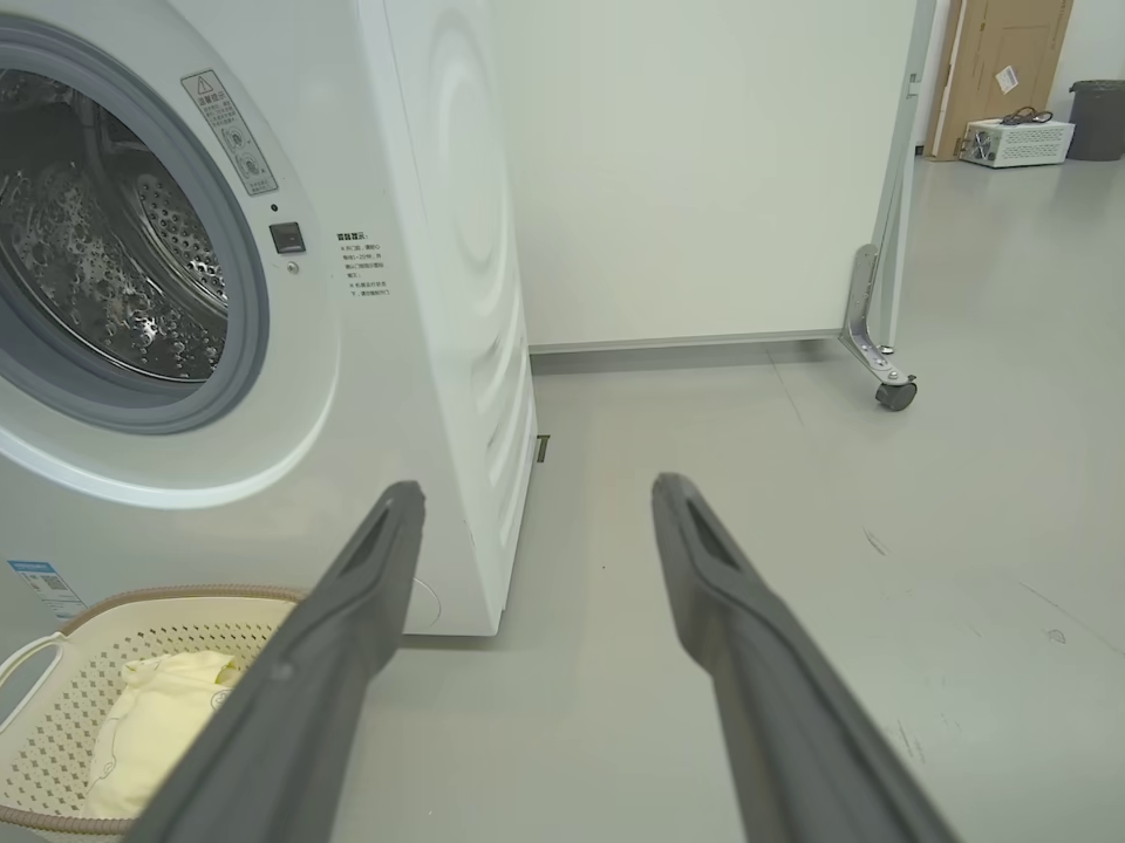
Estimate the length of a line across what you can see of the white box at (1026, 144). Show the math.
Actual size: about 43.8 cm
Edge pixels: (962, 144), (1070, 144)
Size in the image = 1070 - 962 = 108 px
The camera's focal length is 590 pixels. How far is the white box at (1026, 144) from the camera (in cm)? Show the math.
Depth = focal length * actual size / size in the image = 590 * 43.8 / 108 = 239.3 cm
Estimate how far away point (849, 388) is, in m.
1.02
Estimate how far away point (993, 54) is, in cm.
222.1
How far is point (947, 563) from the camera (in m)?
0.68
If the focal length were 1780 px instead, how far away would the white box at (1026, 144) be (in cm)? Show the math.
Depth = focal length * actual size / size in the image = 1780 * 43.8 / 108 = 721.9 cm
